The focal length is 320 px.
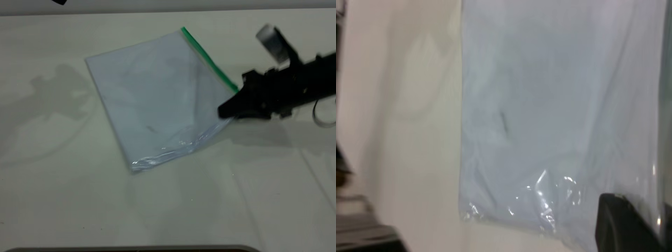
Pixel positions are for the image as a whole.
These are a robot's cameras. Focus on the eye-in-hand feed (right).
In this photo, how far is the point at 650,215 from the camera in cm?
11.7

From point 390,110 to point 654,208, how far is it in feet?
1.255

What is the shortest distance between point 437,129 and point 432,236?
0.366 feet

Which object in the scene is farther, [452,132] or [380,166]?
[380,166]

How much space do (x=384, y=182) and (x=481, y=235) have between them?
8.92 inches

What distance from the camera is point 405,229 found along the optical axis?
386 mm

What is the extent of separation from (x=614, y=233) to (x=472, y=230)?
0.201 m

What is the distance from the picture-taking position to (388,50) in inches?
17.52

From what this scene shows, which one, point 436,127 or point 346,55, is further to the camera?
point 346,55

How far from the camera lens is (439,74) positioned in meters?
0.331

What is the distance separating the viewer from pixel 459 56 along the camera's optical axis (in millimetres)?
299

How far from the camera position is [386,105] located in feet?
1.459

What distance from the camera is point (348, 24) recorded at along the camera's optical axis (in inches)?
23.46

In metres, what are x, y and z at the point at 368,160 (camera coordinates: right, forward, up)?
(-0.205, 0.496, -0.049)

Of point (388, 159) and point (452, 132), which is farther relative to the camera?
point (388, 159)

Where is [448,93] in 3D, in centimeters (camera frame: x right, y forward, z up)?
(-5.1, 31.5, 3.5)

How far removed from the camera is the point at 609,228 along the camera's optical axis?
10.0cm

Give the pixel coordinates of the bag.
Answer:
(556,116)
